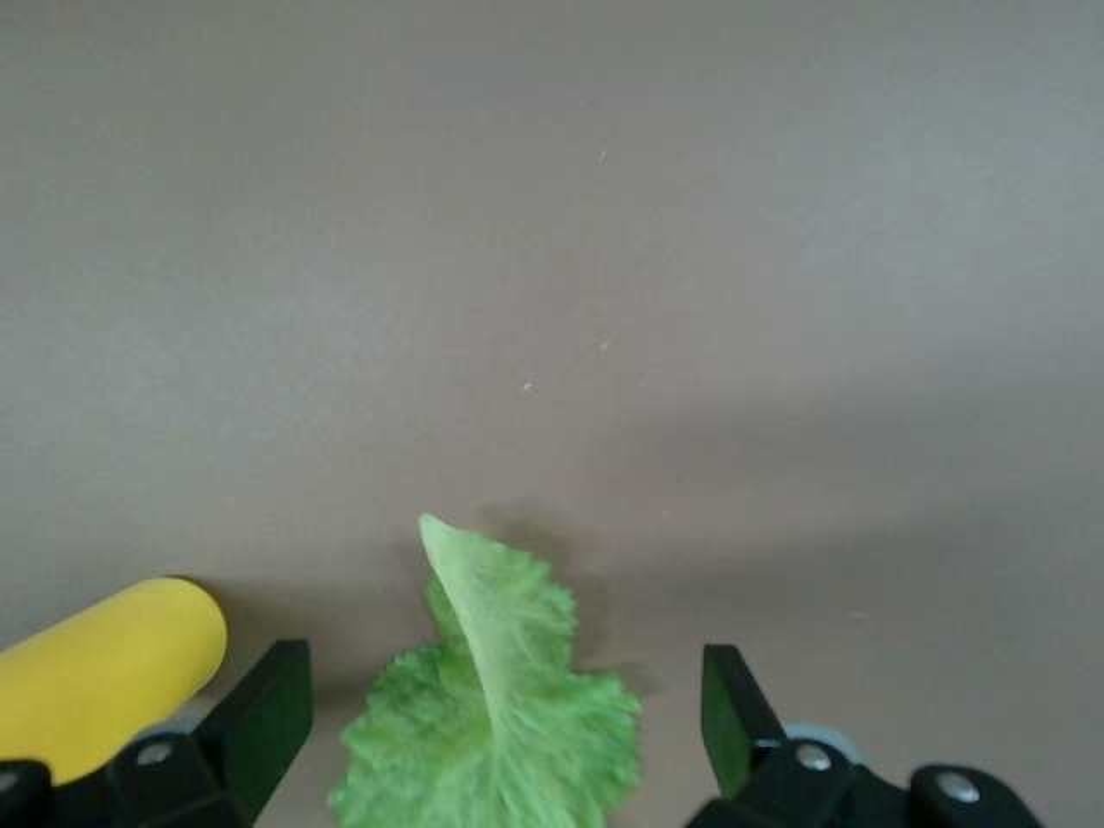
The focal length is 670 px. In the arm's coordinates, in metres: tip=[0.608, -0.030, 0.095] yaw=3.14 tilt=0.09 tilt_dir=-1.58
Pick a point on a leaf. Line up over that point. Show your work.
Leaf: at (480, 732)
Where the gripper would land: (523, 582)
Error right in the picture ≈ -0.018 m
Error up in the picture ≈ -0.061 m
Picture right, in the arm's axes = (cos(yaw), sin(yaw)) = (cos(3.14), sin(3.14)) = (-1.000, 0.002)
Picture up, in the arm's axes = (-sin(yaw), cos(yaw)) = (-0.002, -1.000)
Move = error right × picture right + error up × picture up = -0.018 × (-1.000, 0.002) + (-0.061) × (-0.002, -1.000) = (0.018, 0.061) m
Goal = tip + move = (0.608, -0.030) + (0.018, 0.061) = (0.626, 0.031) m
Distance to move = √(0.018² + 0.061²) = 0.064 m
Lined up already (within 0.02 m)? 0.064 ≥ 0.02, so no
